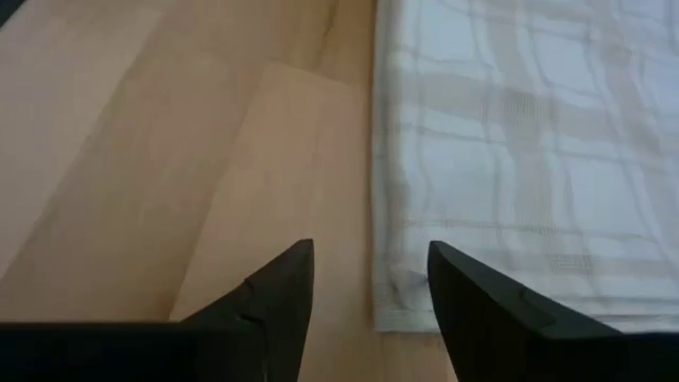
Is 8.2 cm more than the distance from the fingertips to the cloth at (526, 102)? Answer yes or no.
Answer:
no
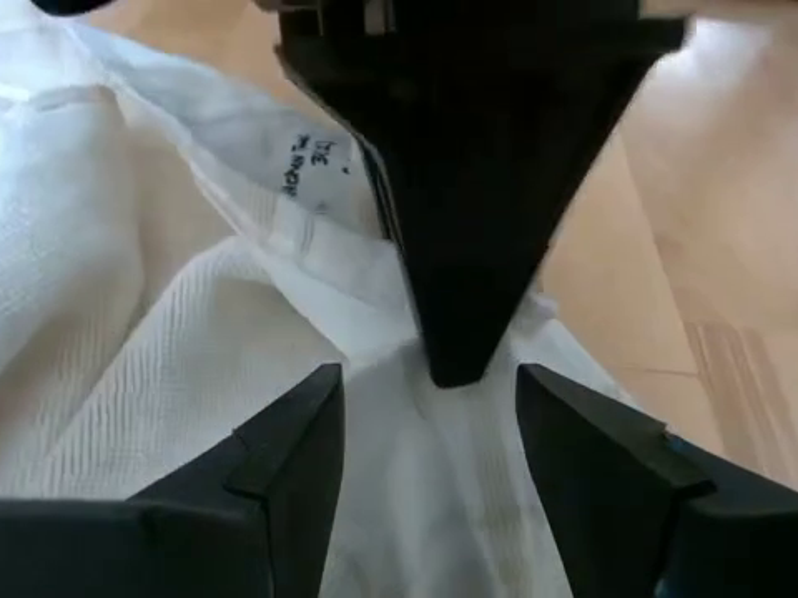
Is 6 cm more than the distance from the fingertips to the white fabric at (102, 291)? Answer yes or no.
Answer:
no
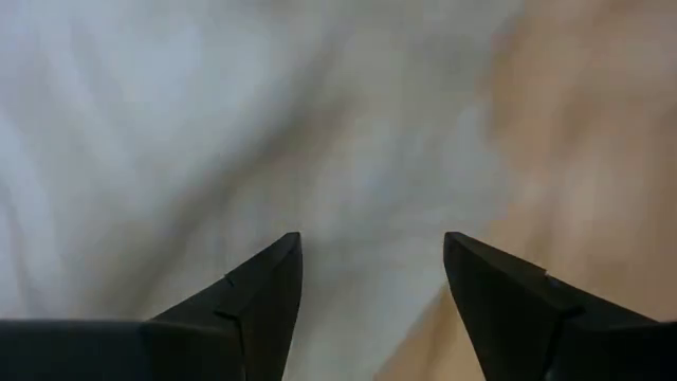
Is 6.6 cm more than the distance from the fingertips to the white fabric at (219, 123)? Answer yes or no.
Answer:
no
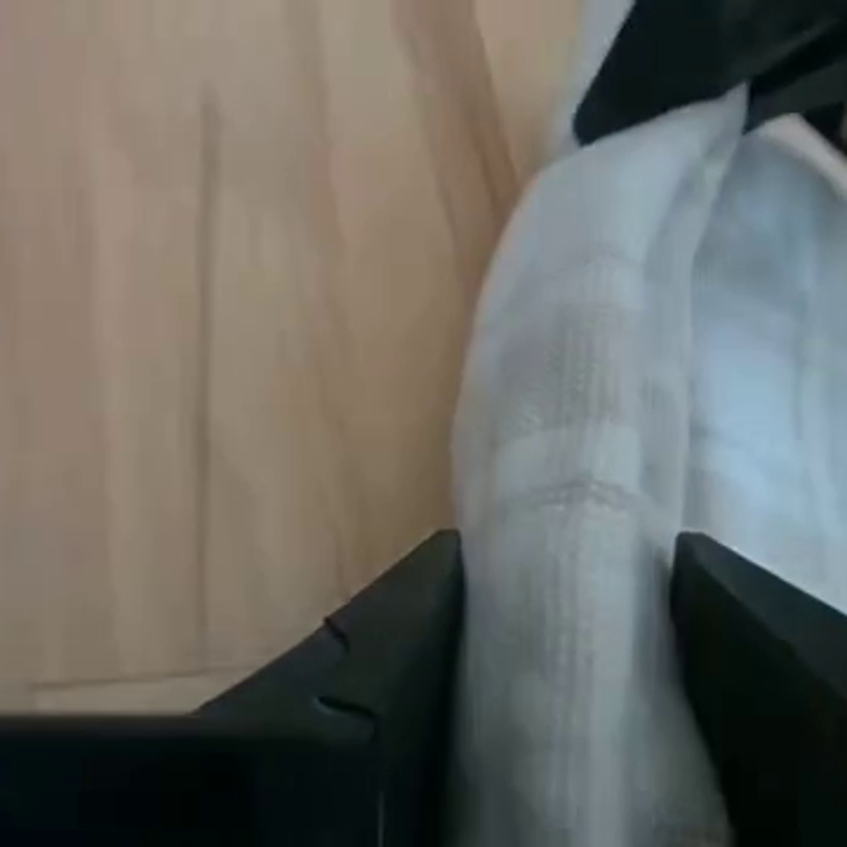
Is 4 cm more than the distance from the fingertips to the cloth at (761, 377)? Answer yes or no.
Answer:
no
